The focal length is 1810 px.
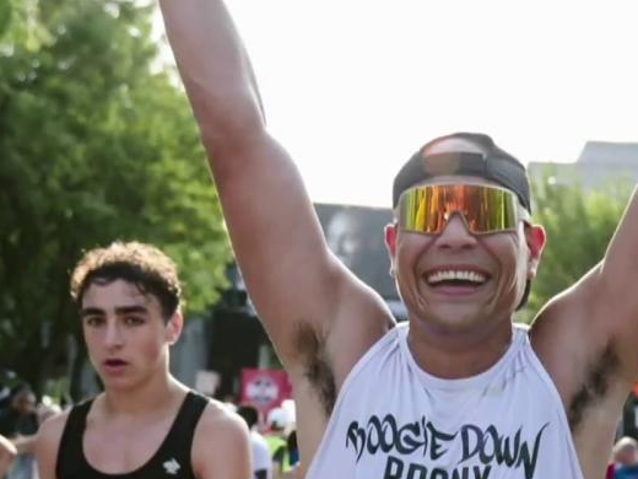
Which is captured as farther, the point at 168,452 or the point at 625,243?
the point at 168,452

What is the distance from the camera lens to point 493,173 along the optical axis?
316cm

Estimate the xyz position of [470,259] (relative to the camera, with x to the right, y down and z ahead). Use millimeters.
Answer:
(258, 34, 3083)

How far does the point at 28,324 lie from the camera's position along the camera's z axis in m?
41.9

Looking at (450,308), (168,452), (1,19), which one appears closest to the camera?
(450,308)

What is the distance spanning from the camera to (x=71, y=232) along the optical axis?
37406 mm

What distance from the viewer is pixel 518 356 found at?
3155 mm

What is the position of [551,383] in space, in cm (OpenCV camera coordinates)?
(40, 25, 308)

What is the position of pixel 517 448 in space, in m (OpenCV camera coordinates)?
(0.33, 0.35, 3.01)

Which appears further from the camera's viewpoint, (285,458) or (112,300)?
(285,458)

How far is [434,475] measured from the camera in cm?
299

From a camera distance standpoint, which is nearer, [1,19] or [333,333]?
[333,333]

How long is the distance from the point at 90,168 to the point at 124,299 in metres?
31.3

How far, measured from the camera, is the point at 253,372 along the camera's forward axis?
39494 mm

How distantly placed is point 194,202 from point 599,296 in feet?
116

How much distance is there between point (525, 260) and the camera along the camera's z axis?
3.21 meters

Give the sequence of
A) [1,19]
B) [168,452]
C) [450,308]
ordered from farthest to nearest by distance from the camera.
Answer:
[1,19], [168,452], [450,308]

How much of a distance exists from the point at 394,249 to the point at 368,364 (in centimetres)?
20

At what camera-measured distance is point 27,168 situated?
112 feet

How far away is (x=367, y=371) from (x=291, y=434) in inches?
423

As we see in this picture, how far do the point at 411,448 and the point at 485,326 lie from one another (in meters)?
0.25

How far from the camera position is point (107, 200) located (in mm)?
37715

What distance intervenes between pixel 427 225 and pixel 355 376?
0.96 ft
